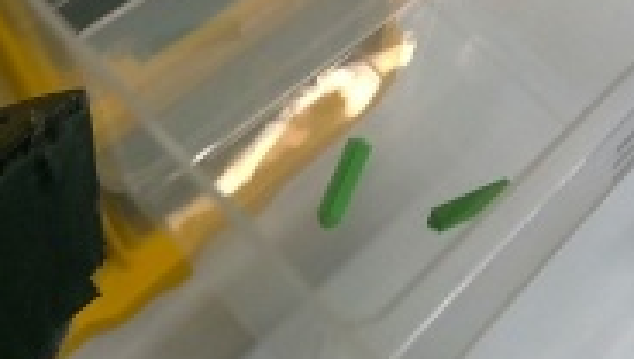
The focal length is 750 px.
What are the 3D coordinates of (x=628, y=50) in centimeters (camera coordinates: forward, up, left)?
(18.6, 3.4, -8.2)

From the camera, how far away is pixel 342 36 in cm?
20.7

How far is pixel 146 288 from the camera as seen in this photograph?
29.0 centimetres

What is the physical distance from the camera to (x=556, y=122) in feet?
0.681

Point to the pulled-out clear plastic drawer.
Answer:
(628, 25)

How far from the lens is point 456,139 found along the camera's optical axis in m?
0.205

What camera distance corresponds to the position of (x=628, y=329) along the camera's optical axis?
12.03 inches

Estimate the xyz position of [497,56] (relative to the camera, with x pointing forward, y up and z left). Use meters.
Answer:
(0.216, 0.036, -0.054)

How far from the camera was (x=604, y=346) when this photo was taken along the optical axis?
0.302 metres

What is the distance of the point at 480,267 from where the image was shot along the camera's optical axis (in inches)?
4.45

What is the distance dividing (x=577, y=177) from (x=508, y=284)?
2.1 cm

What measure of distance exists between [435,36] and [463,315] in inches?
4.95

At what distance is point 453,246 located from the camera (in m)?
0.112
